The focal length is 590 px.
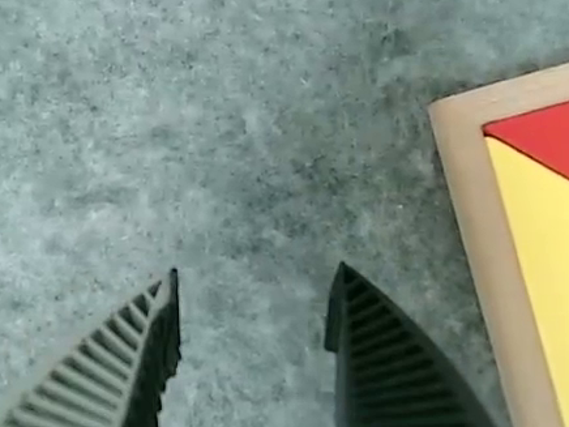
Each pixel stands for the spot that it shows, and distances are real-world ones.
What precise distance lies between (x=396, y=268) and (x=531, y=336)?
40 mm

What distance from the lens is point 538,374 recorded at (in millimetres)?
171

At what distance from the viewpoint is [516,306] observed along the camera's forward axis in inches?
6.63

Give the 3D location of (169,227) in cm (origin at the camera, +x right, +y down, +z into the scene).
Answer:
(-3.2, 0.4, 16.2)

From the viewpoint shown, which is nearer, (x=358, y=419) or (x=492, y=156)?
(x=358, y=419)

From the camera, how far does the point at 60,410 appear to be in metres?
0.086

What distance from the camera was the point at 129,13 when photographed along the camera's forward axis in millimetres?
156

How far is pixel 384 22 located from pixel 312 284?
0.244 feet

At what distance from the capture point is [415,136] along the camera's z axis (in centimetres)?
16.7

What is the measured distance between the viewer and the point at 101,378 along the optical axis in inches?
3.68

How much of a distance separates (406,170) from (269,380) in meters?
0.069

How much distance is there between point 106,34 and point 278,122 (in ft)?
0.171

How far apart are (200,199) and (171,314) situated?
0.049 meters

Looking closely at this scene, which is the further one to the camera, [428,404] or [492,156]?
[492,156]

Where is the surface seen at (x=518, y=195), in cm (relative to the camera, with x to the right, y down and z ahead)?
(6.2, -0.5, 16.5)

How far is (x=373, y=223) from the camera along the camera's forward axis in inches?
6.58

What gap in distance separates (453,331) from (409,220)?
0.111 ft

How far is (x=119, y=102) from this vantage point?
158 mm

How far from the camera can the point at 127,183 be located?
0.160 meters

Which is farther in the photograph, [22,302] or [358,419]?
[22,302]

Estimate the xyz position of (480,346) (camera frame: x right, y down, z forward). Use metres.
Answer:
(0.055, 0.037, 0.174)
